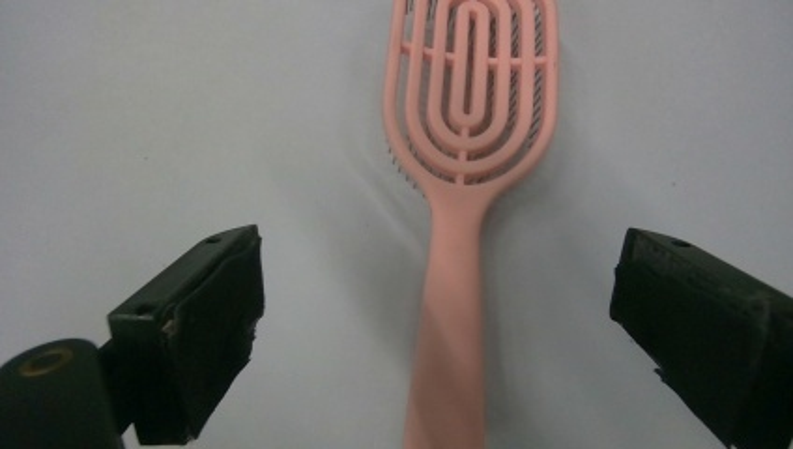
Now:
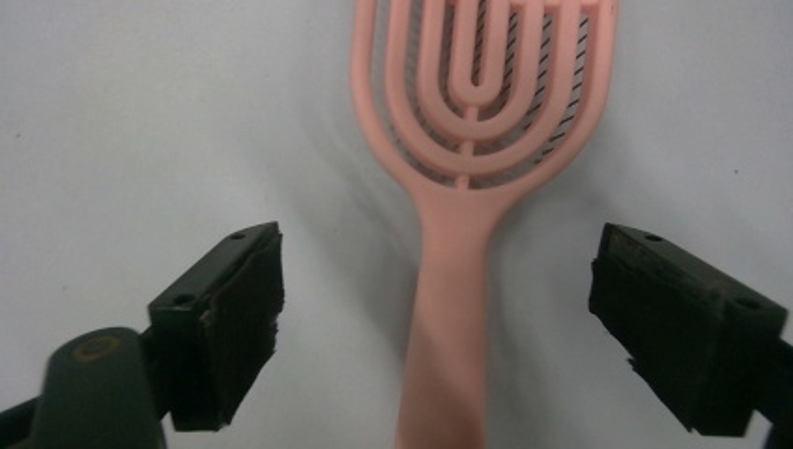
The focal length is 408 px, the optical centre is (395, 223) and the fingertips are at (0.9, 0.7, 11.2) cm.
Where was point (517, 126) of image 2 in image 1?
[496, 140]
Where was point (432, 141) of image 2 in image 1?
[438, 150]
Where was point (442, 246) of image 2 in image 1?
[447, 228]
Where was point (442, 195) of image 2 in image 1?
[446, 188]
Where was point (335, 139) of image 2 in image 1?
[368, 160]
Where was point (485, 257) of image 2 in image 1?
[480, 240]
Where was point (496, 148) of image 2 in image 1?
[483, 155]
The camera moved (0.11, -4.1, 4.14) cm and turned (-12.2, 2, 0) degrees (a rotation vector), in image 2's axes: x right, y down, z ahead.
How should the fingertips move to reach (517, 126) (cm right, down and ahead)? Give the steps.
Same point in image 1: (496, 140)
Lens distortion: small
Corrected for the turn = (496, 140) rotated by (12.2, -2, 0) degrees = (487, 45)
Shift in y = 45 − 126 = -81 px
Pixels from centre = 45 − 223 = -178 px
Depth = (focal length × move down − pixels from centre × move ahead) / shift = (408 × (-4.1) − (-178) × 4.14) / (-81) = (-1672.8 − (-736.92)) / (-81) = -935.88 / (-81) = 11.6 cm
Right of the camera = (x − centre x) × depth / focal length = (517 − 395) × 11.6 / 408 = 3.5 cm
Down from the camera = (y − centre y) × depth / focal length = (126 − 223) × 11.6 / 408 = -2.8 cm
Offset = (right, down, depth) − fingertips = (3.5, -2.8, 11.6) − (0.9, 0.7, 11.2) = (2.6, -3.5, 0.4) cm
Between the fingers? no
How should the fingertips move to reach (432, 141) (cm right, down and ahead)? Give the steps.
Same point in image 1: (438, 150)
Lens distortion: small
Corrected for the turn = (438, 150) rotated by (12.2, -2, 0) degrees = (426, 56)
Shift in y = 56 − 141 = -85 px
Pixels from centre = 56 − 223 = -167 px
Depth = (focal length × move down − pixels from centre × move ahead) / shift = (408 × (-4.1) − (-167) × 4.14) / (-85) = (-1672.8 − (-691.38)) / (-85) = -981.42 / (-85) = 11.5 cm
Right of the camera = (x − centre x) × depth / focal length = (432 − 395) × 11.5 / 408 = 1.0 cm
Down from the camera = (y − centre y) × depth / focal length = (141 − 223) × 11.5 / 408 = -2.3 cm
Offset = (right, down, depth) − fingertips = (1.0, -2.3, 11.5) − (0.9, 0.7, 11.2) = (0.1, -3.0, 0.3) cm
Between the fingers? no
